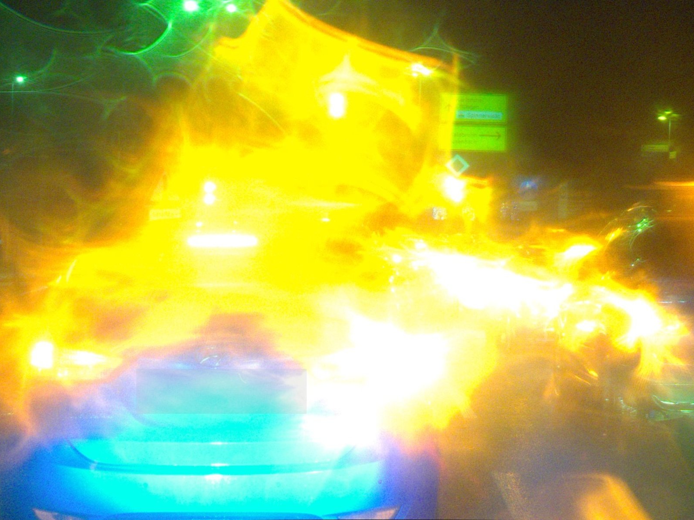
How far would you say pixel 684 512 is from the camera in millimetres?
8321

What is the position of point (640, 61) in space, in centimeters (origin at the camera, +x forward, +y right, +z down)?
(4878, 967, -650)

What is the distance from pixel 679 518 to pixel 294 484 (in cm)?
327

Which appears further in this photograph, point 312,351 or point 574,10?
point 574,10

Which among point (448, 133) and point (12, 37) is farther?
point (448, 133)

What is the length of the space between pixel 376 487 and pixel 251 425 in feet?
1.73

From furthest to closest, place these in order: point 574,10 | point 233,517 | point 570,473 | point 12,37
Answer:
1. point 574,10
2. point 12,37
3. point 570,473
4. point 233,517

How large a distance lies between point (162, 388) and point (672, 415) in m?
5.00

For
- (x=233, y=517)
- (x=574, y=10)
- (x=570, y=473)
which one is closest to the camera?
(x=233, y=517)

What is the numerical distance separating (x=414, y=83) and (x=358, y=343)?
4455cm

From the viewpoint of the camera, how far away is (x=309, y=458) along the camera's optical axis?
560 centimetres

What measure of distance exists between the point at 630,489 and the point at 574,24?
1628 inches

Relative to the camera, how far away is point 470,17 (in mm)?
49396

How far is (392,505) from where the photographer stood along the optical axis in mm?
5628

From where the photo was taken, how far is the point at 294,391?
18.6 feet

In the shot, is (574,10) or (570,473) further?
(574,10)

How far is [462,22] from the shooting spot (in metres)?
49.4

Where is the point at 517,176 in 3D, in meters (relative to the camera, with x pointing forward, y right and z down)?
(49.82, 5.71, -2.80)

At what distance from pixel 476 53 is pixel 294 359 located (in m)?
44.7

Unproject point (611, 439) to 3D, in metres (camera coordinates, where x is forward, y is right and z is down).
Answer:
(9.71, 1.73, 1.17)

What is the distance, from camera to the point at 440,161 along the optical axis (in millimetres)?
49881

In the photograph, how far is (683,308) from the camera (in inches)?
383

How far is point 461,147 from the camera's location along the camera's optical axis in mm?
49702
